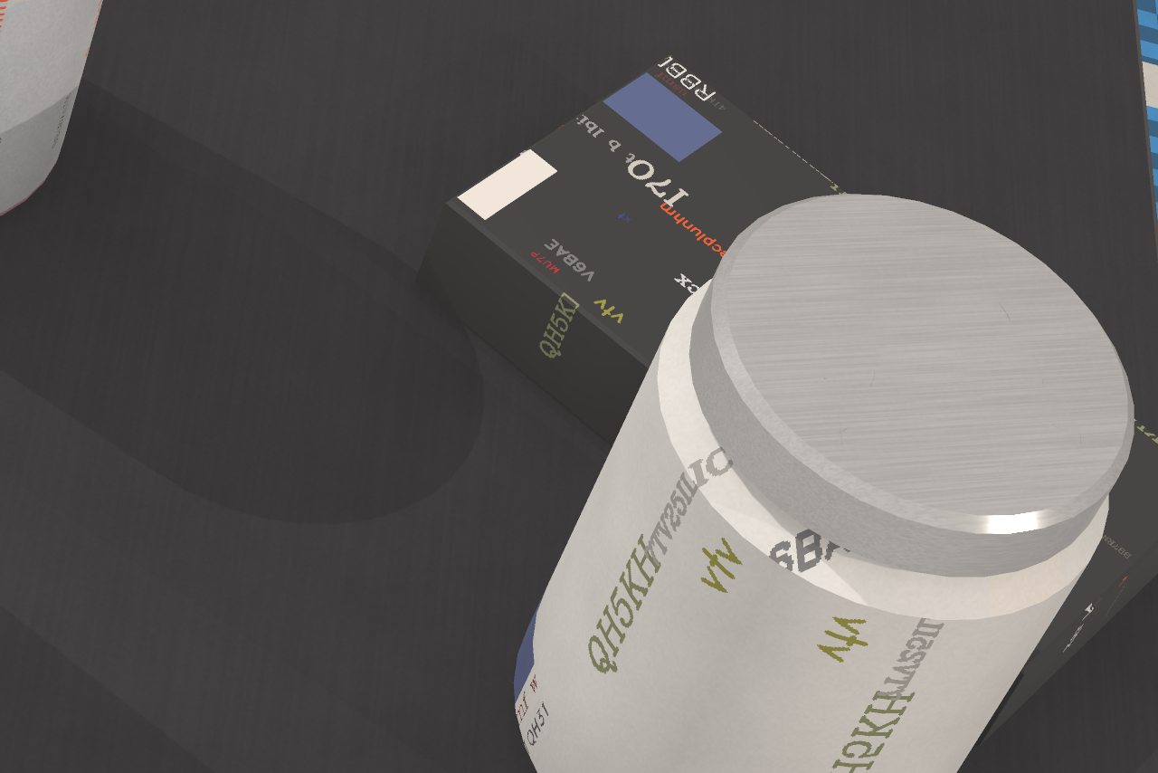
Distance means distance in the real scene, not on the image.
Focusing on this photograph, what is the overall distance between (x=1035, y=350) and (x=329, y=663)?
143mm

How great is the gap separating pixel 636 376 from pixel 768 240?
0.104 m

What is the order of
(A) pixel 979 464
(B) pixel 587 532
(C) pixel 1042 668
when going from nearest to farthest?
(A) pixel 979 464 → (B) pixel 587 532 → (C) pixel 1042 668

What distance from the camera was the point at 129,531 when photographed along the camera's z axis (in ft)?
2.173

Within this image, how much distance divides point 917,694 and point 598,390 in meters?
0.131

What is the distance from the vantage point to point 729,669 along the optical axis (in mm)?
599

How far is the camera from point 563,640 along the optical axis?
0.633 meters

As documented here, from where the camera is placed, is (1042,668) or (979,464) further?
(1042,668)

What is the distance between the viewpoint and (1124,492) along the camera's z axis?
2.335 ft

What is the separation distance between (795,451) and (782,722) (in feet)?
0.180

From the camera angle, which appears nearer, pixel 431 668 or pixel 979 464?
pixel 979 464

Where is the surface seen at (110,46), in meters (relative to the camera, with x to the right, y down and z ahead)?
(-0.095, -0.069, 0.746)

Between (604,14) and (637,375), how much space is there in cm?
12.8

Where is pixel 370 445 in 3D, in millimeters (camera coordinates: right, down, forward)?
(-39, 11, 694)

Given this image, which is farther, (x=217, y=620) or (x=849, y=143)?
(x=849, y=143)

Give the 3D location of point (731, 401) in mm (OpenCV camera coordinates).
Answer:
(24, 2, 579)

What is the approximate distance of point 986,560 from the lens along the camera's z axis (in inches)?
22.77

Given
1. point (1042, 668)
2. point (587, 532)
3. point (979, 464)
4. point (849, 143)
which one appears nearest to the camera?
point (979, 464)

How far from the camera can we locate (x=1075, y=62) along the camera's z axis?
0.838 meters

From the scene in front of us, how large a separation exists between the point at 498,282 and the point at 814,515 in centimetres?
15.1

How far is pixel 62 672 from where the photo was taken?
637 millimetres

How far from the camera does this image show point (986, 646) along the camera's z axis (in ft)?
1.947

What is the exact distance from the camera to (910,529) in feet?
1.873
